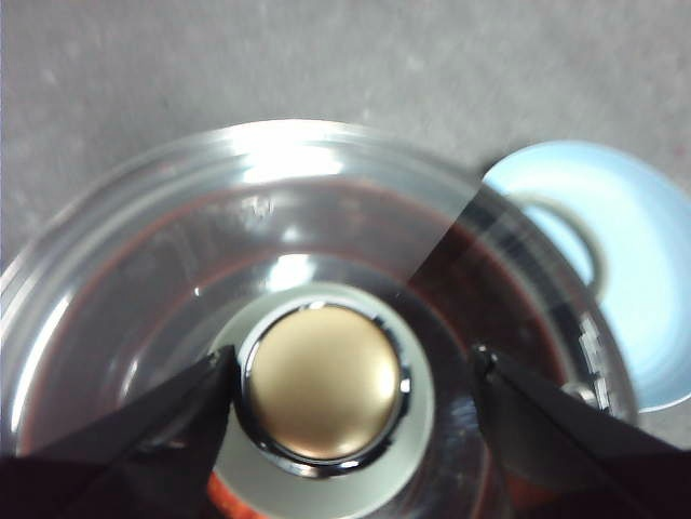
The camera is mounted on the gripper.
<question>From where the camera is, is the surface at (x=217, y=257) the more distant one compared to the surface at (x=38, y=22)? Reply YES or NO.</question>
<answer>NO</answer>
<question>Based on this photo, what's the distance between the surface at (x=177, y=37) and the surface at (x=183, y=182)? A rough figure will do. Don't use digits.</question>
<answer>twenty-six centimetres</answer>
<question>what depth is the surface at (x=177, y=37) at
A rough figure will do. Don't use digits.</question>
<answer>forty-one centimetres</answer>
